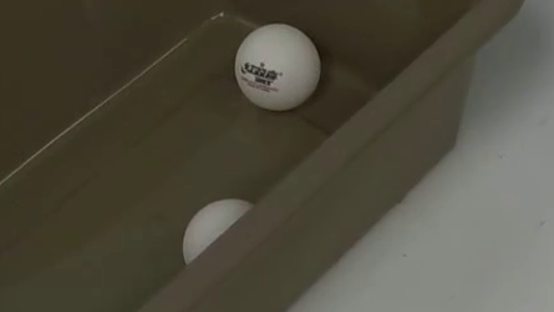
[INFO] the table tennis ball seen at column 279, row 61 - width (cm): 3.9
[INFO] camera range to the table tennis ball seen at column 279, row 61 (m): 0.509
